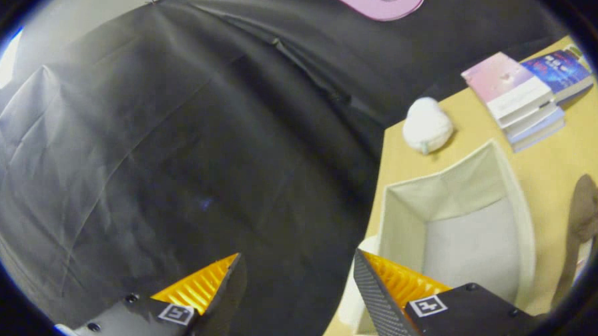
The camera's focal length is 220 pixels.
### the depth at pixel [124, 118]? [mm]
Around 414 mm.

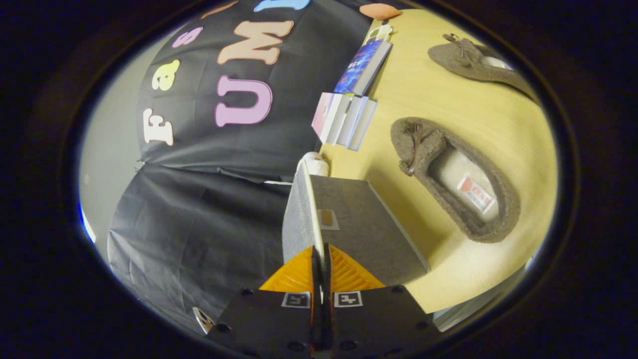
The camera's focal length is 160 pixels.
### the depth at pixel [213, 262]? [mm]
Around 480 mm.

